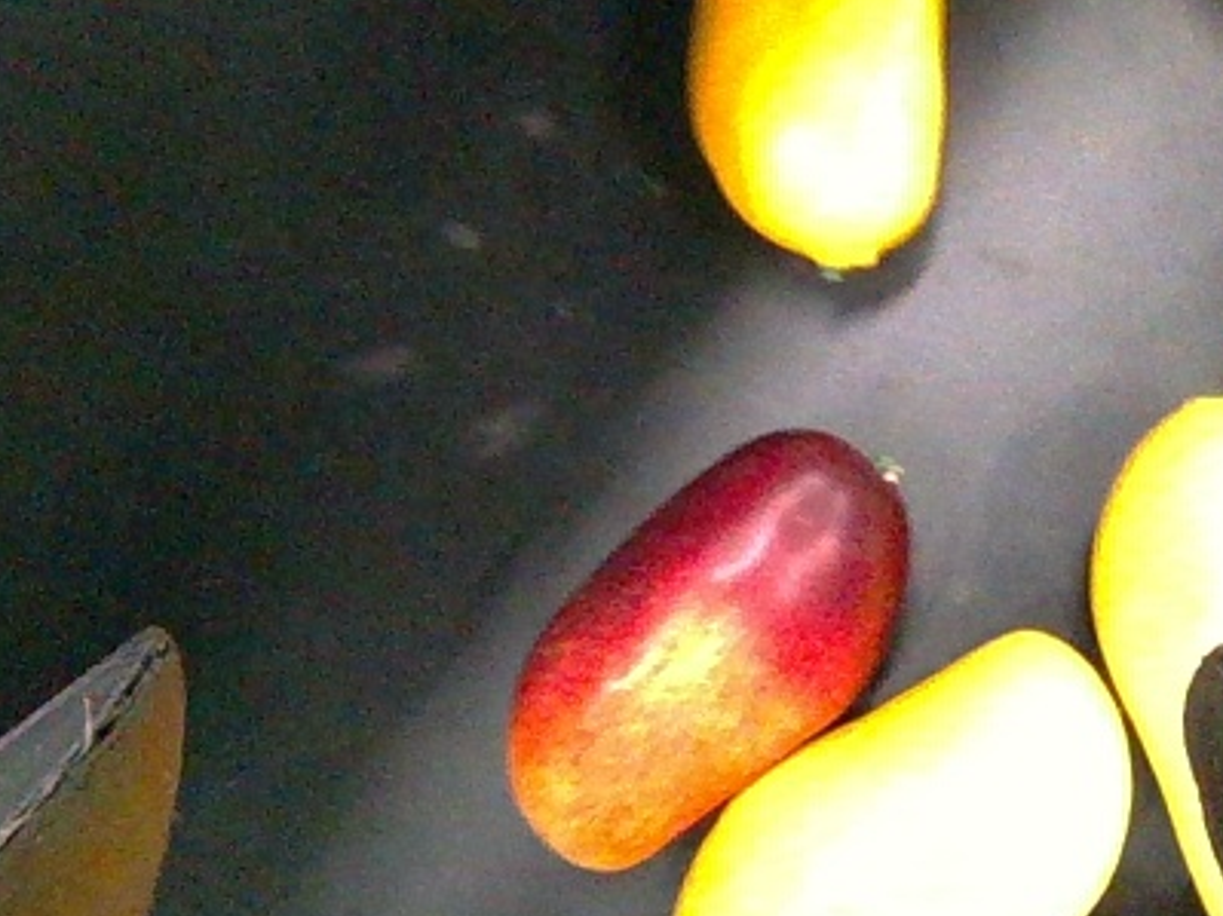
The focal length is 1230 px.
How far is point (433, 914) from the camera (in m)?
0.31
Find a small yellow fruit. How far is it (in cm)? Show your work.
Location: (816, 10)
Opposite edges: (694, 30), (942, 30)
Span in the image = 942 - 694 = 248 px
True span ≈ 5.7 cm
Depth = focal length × true span / span in the image = 1230 × 5.7 / 248 = 28.3 cm
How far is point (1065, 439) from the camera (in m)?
0.29
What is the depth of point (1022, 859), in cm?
23.3
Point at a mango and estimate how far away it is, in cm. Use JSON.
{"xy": [911, 862], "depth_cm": 23.6}
